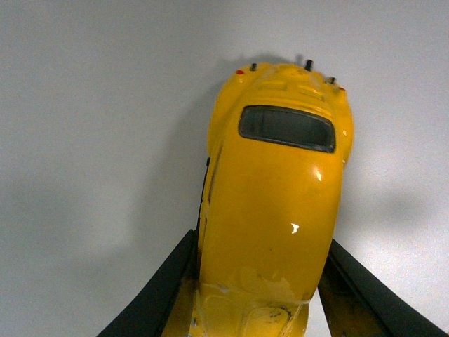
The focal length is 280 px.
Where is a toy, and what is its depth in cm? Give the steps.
Location: (274, 210)
Opposite edges: (203, 195), (338, 208)
Span in pixels = √((338 - 203)² + (208 - 195)²) = 136 px
True span ≈ 3.6 cm
Distance = focal length · true span / span in pixels = 280 · 3.6 / 136 = 7.4 cm
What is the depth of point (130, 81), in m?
0.108
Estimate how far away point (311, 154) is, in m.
0.070
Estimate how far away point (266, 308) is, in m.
0.077
